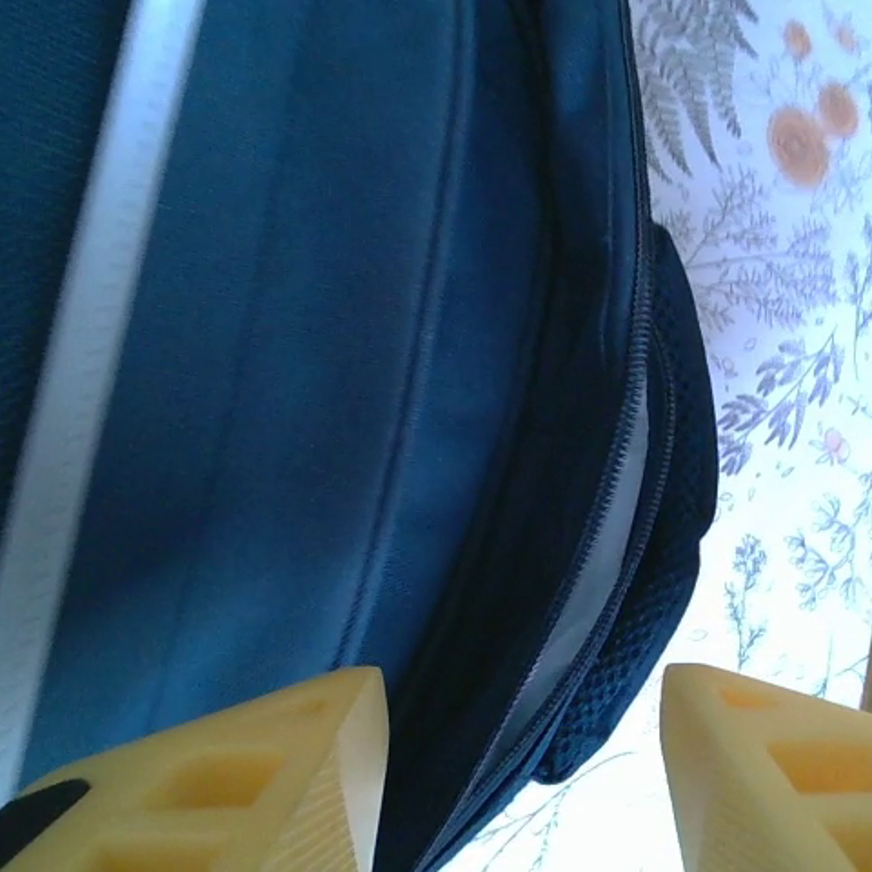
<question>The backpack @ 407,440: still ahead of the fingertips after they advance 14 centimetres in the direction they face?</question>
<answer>No</answer>
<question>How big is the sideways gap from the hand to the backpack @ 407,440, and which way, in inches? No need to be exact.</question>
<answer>1 inch to the left</answer>
